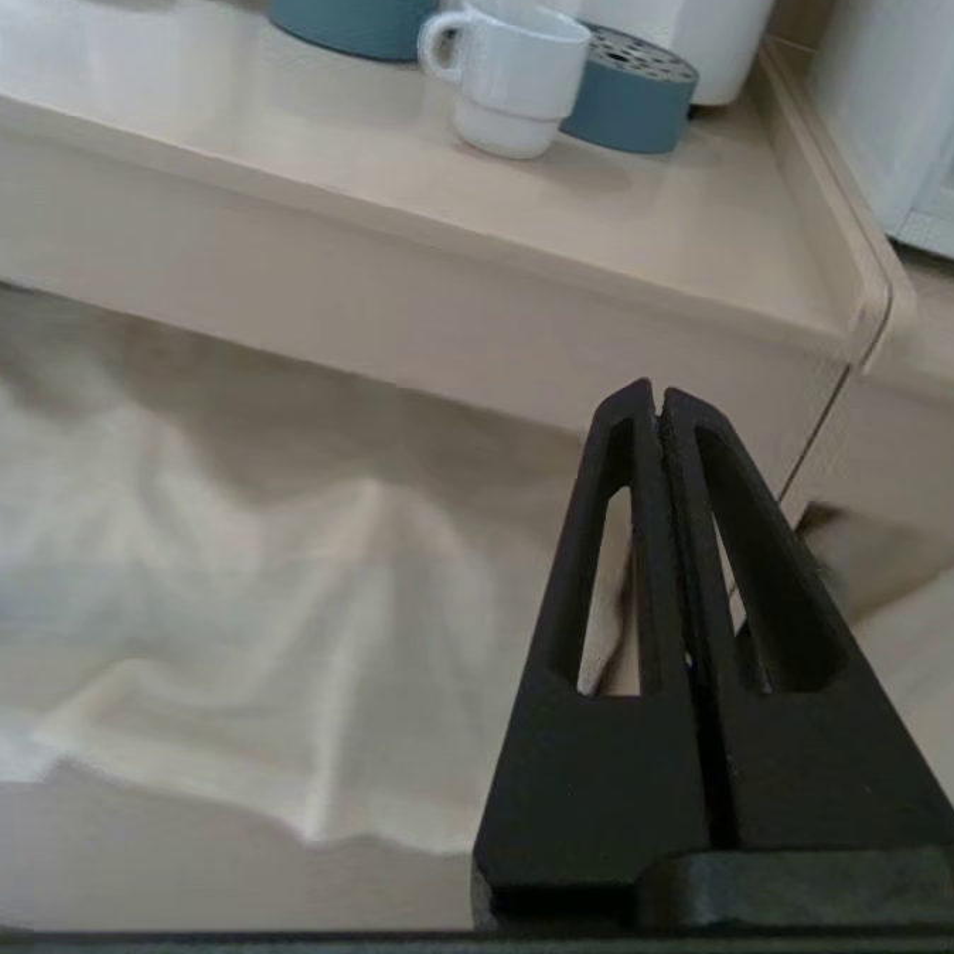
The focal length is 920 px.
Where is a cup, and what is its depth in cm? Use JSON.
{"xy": [510, 71], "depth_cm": 50.3}
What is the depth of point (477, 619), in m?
0.735
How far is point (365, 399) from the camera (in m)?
0.783
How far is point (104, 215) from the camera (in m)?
0.458
